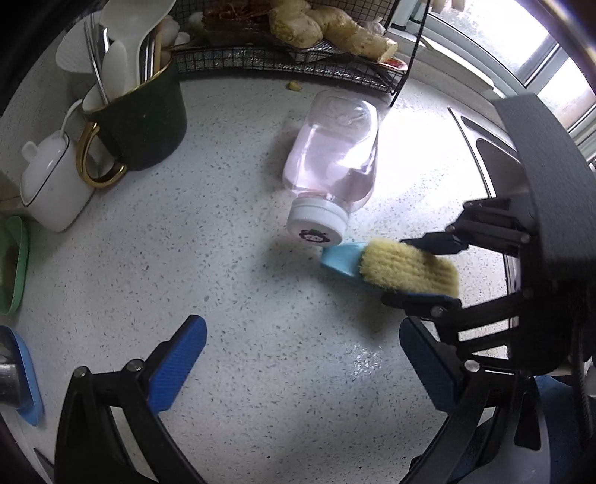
Taking depth into account, the spot at <330, 342> and the spot at <481, 329> are 167 millimetres apart.
The real-world distance between the spot at <480, 283> and the spot at <340, 268> is approximately 167 millimetres.
Along the camera's viewing axis, the spot at <360, 96> is 234 millimetres out.
The distance between the lens and the spot at <481, 329> is 169 millimetres.
The spot at <340, 268> appears at a camera distance of 159 millimetres.
